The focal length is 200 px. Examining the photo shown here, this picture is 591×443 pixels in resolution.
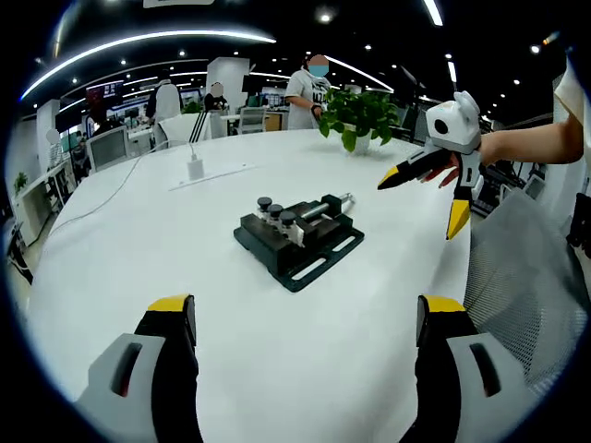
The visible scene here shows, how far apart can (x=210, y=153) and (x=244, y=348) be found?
0.729 m

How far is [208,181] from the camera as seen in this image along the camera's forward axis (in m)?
0.447

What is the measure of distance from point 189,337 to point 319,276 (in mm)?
170

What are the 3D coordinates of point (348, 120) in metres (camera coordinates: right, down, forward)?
(0.185, -0.379, 0.702)

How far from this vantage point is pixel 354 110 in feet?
2.222

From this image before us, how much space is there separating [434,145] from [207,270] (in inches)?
14.57

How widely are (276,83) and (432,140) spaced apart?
6473 mm

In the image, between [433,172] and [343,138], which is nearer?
[433,172]

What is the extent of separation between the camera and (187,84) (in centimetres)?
430.5

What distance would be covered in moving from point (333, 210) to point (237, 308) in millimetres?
195

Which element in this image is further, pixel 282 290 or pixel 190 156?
pixel 190 156

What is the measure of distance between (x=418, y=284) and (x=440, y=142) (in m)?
0.205

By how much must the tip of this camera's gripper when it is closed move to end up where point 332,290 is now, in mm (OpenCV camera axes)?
(31, 26, 91)

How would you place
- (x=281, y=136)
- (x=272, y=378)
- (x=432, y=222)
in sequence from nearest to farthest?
(x=272, y=378) → (x=432, y=222) → (x=281, y=136)

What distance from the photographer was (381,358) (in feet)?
0.437

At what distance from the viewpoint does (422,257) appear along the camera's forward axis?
25.8 cm

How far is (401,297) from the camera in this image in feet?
0.641

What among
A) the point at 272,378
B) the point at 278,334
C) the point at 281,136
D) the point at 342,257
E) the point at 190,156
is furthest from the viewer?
the point at 281,136

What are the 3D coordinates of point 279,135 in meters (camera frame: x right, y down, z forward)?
(-0.139, -0.482, 1.105)

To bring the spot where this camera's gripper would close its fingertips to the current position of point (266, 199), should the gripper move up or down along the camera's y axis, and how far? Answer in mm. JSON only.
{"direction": "up", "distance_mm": 78}

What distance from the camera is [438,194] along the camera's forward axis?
504mm

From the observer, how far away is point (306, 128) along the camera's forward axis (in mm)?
1605

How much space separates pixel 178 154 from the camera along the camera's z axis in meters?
0.691

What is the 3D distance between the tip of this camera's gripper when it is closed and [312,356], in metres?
0.069

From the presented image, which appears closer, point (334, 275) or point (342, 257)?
point (334, 275)

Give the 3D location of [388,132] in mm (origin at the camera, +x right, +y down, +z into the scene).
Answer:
(359, -346, 709)

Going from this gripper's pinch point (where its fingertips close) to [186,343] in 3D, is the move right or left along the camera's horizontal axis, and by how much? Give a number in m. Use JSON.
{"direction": "left", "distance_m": 0.056}
